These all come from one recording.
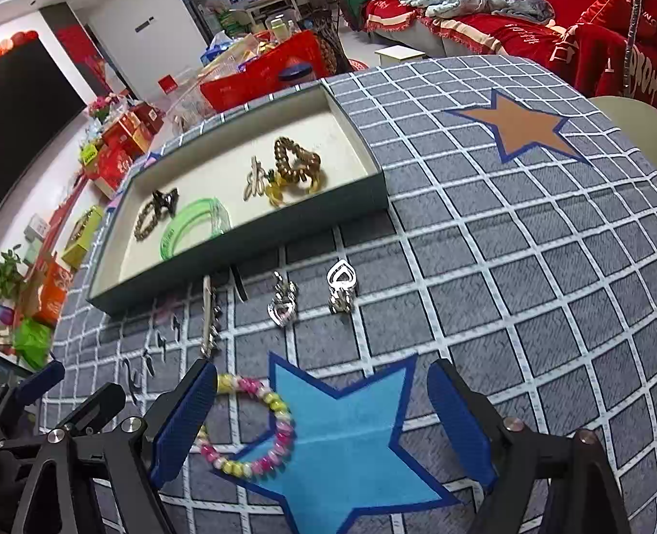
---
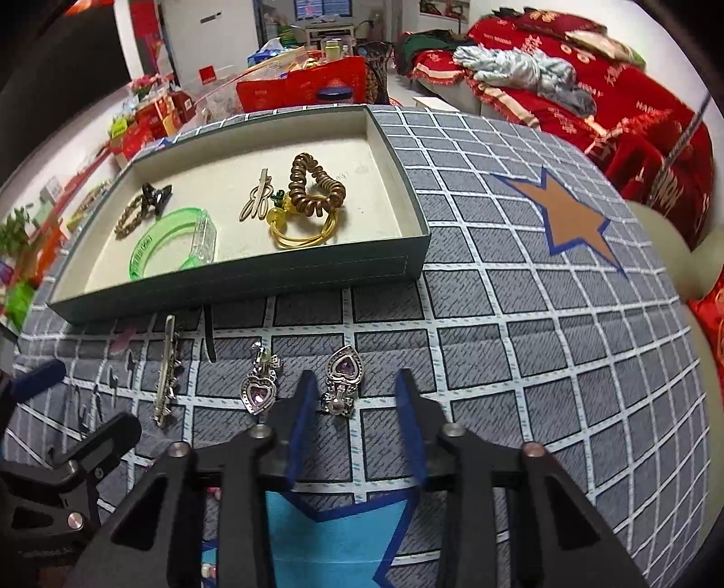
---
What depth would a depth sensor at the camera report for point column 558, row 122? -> about 64.1 centimeters
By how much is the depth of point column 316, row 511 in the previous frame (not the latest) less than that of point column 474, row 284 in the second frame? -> 4.0 centimeters
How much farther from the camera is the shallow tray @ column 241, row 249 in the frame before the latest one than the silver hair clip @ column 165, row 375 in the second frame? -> 9.2 centimeters
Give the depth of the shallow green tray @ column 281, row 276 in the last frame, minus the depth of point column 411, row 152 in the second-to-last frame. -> -10.8 centimeters
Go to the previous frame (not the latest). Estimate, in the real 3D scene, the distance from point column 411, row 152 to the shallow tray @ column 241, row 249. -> about 16.9 centimeters
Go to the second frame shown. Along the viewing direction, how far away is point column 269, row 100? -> about 51.8 centimeters
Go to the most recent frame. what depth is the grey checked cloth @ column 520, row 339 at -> about 13.7 centimeters
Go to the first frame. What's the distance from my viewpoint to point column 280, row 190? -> about 25.6 centimeters
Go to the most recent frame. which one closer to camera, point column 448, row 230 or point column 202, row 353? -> point column 202, row 353
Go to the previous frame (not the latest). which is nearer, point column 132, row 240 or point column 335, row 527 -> point column 335, row 527
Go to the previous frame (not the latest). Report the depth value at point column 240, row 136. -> about 33.6 centimeters
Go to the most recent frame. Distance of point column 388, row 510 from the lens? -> about 9.8 centimeters
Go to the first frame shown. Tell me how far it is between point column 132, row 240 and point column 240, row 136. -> about 18.5 centimeters
